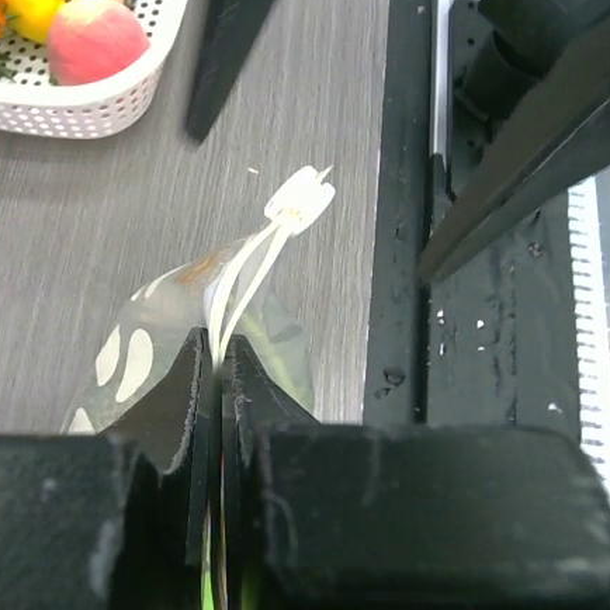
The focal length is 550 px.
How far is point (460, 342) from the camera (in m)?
0.382
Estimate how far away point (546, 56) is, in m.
0.336
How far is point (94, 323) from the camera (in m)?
0.374
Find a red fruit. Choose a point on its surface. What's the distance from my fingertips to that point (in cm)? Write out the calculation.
Where the fingertips would meet: at (219, 345), depth ≈ 14.9 cm
Red fruit: at (97, 35), depth ≈ 36.2 cm
Ahead = object depth − fingertip depth = 36.2 − 14.9 = 21.3 cm
Right of the fingertips ≈ -8.5 cm
Down from the fingertips ≈ -17.7 cm
Distance = √(ahead² + right² + down²) = √(21.3² + (-8.5)² + (-17.7)²) = 29.0 cm
